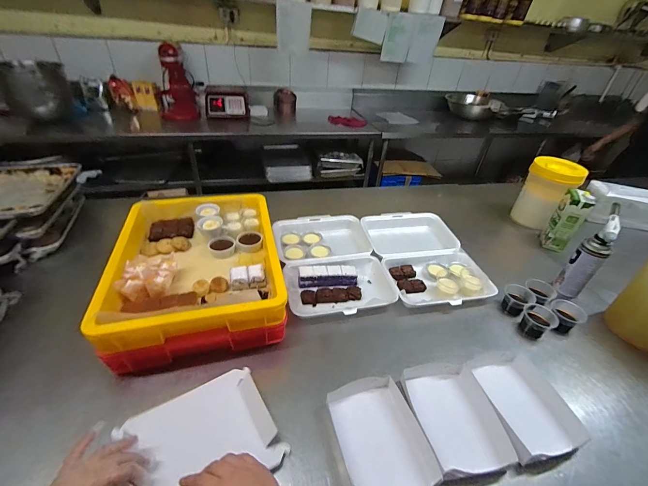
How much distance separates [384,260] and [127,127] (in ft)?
7.18

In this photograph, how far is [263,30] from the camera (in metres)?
2.22

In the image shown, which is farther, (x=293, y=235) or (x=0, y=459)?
(x=293, y=235)

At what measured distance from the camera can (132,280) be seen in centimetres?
64.8

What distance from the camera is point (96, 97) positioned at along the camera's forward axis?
2041 millimetres

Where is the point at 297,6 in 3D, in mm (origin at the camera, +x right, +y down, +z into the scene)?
(-177, -1573, 2008)

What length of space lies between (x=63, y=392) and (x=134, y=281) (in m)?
0.23

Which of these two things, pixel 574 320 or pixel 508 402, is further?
pixel 574 320

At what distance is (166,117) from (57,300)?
1.85 m

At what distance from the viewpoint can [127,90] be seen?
204.3 cm

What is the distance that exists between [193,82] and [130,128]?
55.9 centimetres

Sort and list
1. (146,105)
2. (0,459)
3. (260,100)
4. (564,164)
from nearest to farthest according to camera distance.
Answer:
1. (0,459)
2. (564,164)
3. (146,105)
4. (260,100)

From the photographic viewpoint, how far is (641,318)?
28.26 inches

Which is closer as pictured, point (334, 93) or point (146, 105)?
point (146, 105)

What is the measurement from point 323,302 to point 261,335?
0.20 m

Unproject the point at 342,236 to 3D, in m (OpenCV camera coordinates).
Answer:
(0.063, -0.021, 1.000)

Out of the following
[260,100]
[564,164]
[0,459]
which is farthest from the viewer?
[260,100]

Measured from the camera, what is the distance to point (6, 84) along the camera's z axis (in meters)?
1.57

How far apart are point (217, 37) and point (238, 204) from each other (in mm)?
1945

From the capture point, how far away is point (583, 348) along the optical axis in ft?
2.38

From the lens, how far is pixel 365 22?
203.4cm

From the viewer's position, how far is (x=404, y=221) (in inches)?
41.90

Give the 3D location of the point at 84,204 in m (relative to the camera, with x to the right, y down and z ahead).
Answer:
(-0.824, -0.132, 1.040)
